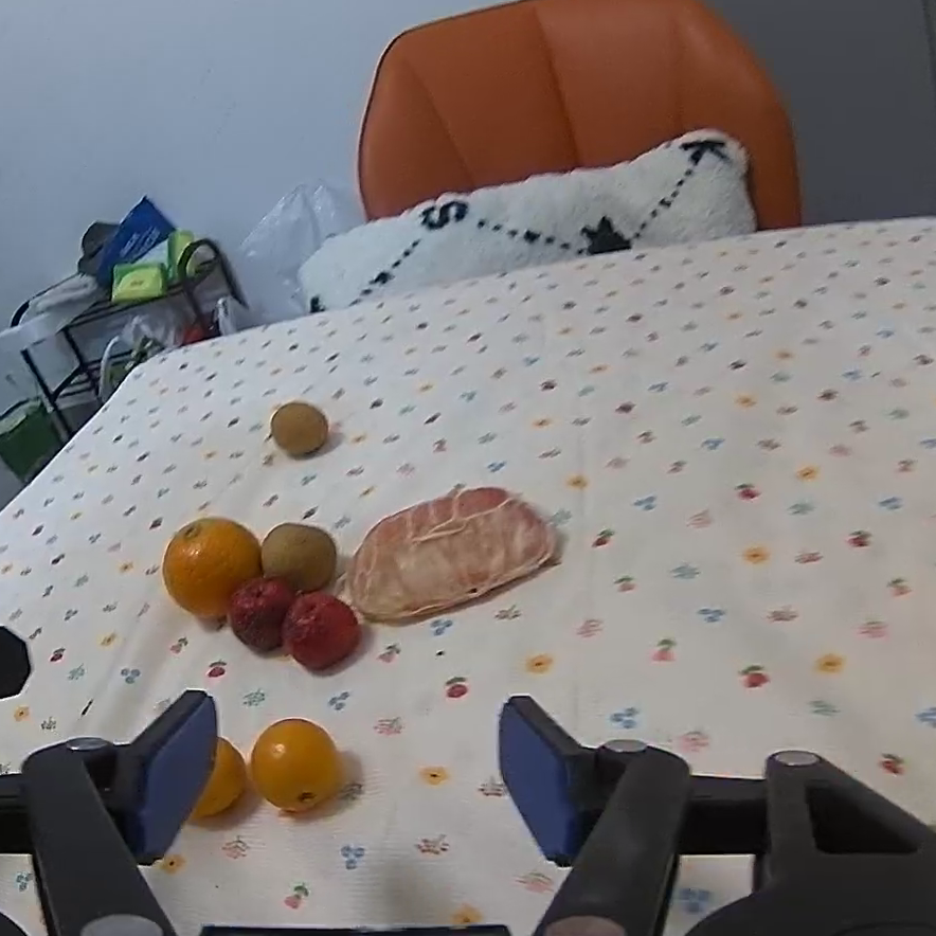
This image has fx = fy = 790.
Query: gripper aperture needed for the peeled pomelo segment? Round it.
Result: Approx. 4 cm.
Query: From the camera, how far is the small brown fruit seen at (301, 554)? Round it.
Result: Approx. 28 cm.
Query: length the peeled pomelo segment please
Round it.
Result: Approx. 7 cm.
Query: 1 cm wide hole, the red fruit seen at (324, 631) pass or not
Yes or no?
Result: No.
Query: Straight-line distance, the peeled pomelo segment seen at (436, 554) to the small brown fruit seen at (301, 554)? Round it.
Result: Approx. 5 cm.
